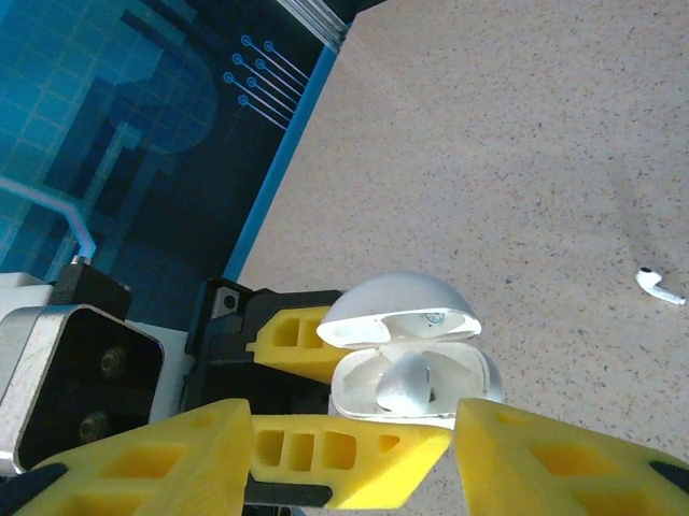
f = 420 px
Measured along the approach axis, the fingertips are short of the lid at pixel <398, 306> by 1 in.
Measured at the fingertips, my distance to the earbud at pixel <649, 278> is 11 in.
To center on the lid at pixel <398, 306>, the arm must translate right.
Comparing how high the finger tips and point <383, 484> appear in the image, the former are higher.
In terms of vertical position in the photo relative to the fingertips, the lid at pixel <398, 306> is further up.
